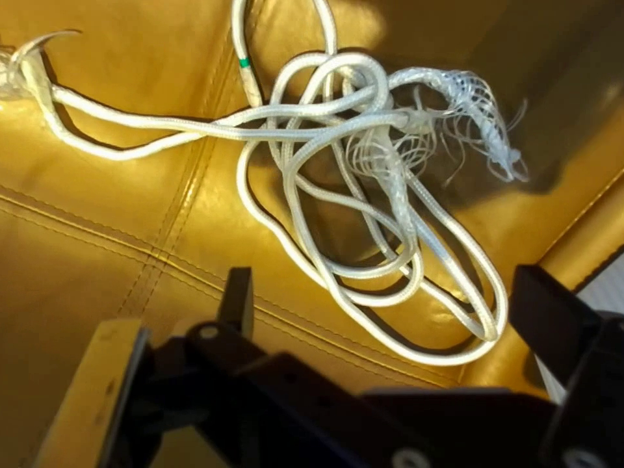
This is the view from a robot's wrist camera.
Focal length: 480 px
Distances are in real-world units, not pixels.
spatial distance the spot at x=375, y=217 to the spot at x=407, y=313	2.7 inches
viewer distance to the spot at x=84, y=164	11.2 inches
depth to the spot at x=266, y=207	11.3 inches
